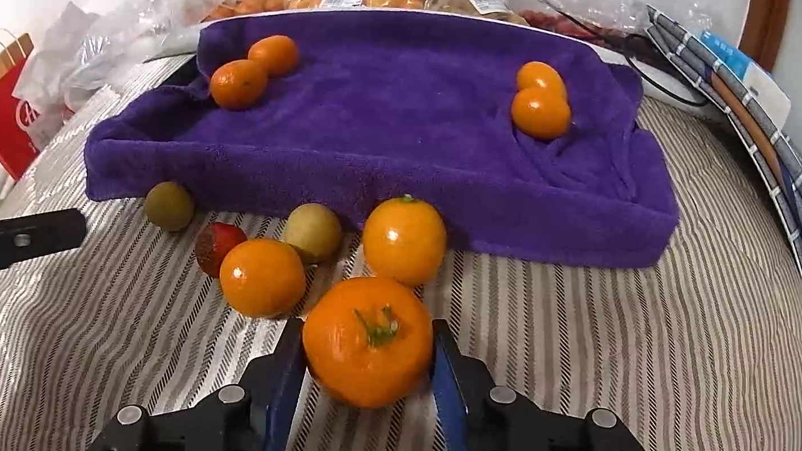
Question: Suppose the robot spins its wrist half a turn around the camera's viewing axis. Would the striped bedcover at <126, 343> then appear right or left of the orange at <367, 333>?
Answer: Right.

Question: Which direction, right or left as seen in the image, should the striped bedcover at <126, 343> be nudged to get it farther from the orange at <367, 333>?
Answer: Left.

